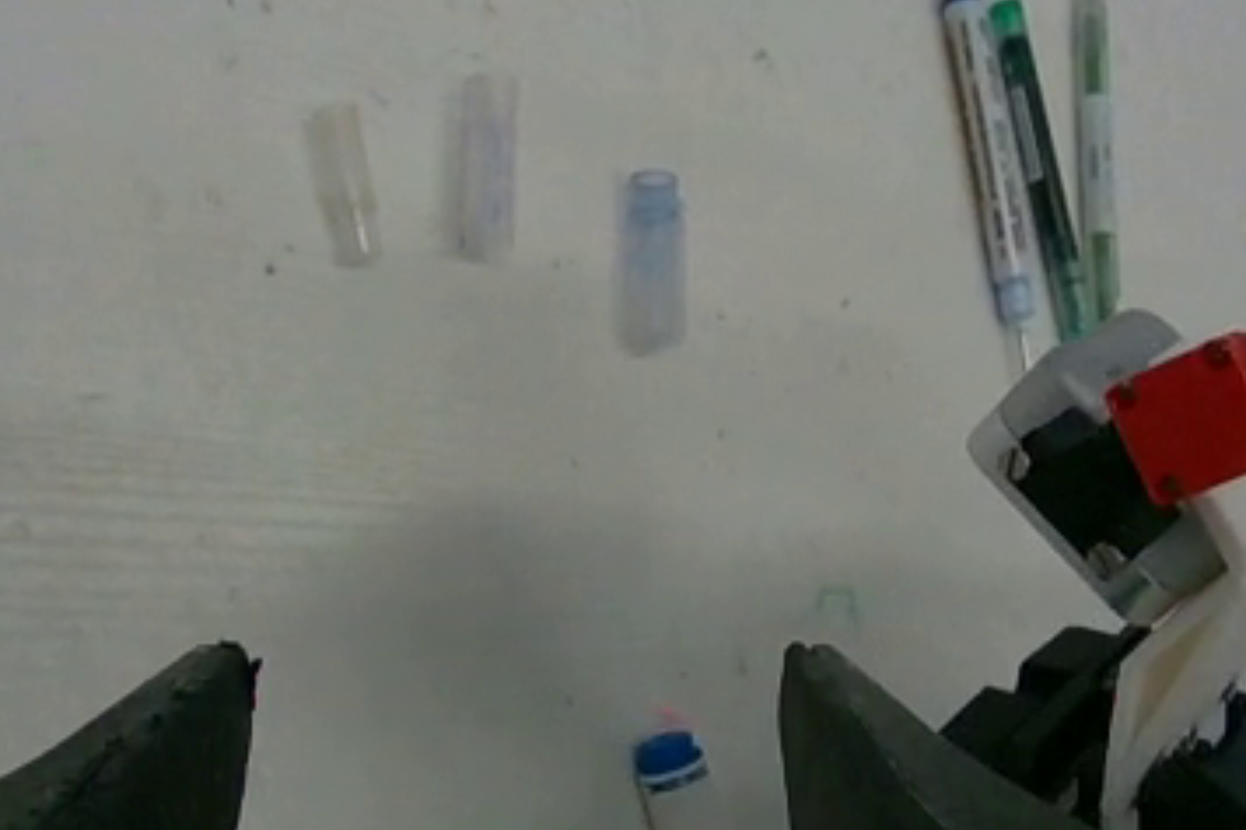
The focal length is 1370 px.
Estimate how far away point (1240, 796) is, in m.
0.233
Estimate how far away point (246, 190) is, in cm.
28.1
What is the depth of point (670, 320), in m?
0.335
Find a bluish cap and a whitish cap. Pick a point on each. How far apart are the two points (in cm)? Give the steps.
Bluish cap: at (652, 257), depth ≈ 33.5 cm
Whitish cap: at (484, 169), depth ≈ 31.3 cm
Offset in the image plane ≈ 4.3 cm
Depth offset = 33.5 - 31.3 = 2.2 cm
Total distance = sqrt(offset in the image plane^2 + depth offset^2) = sqrt(4.3^2 + 2.2^2) = 4.8 cm
